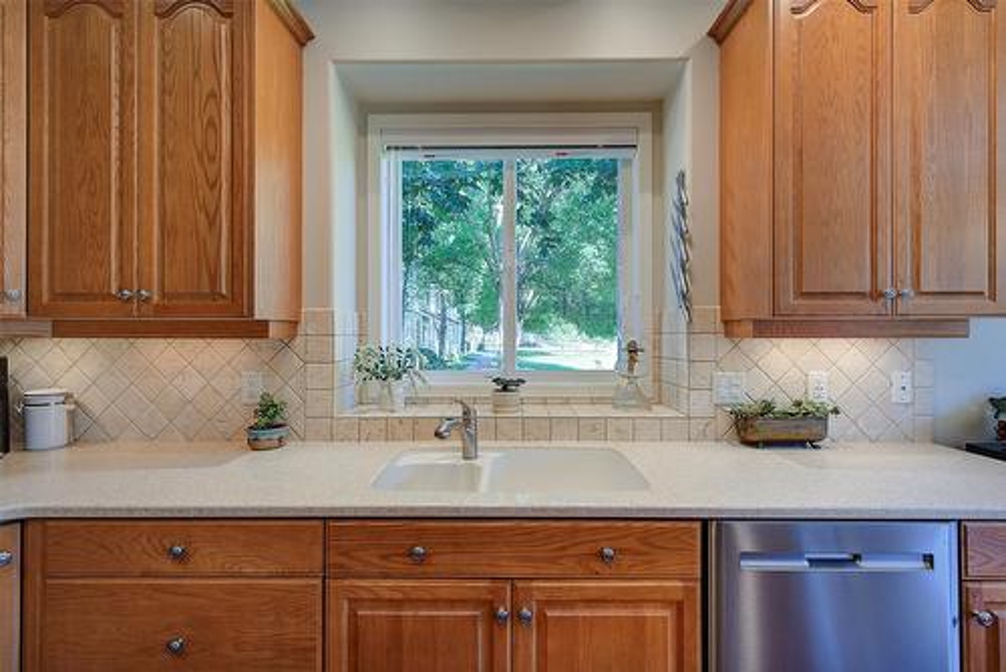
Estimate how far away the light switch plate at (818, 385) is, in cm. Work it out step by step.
Opposite edges: (819, 370), (819, 401)
Physical span ≈ 11.2 cm
Span in the image = 401 - 370 = 31 px
Focal length ≈ 540 px
Distance from the camera = focal length * physical span / span in the image = 540 * 11.2 / 31 = 195.1 cm
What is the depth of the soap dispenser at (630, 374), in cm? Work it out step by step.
Opposite edges: (631, 339), (630, 408)
Physical span ≈ 28.1 cm
Span in the image = sqrt((631 - 630)^2 + (408 - 339)^2) = 69 px
Distance from the camera = focal length * physical span / span in the image = 540 * 28.1 / 69 = 219.9 cm
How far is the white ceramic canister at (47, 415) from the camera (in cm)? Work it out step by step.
Opposite edges: (48, 387), (48, 450)
Physical span ≈ 21.3 cm
Span in the image = 450 - 387 = 63 px
Distance from the camera = focal length * physical span / span in the image = 540 * 21.3 / 63 = 182.6 cm
